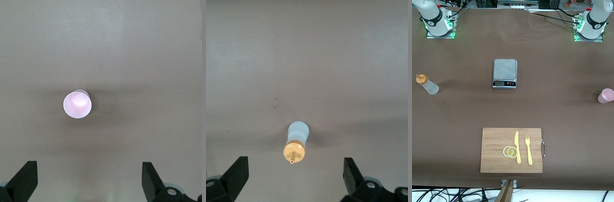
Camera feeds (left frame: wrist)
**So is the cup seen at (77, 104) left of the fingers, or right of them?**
left

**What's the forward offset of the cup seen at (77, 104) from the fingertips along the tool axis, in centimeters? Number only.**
39.7

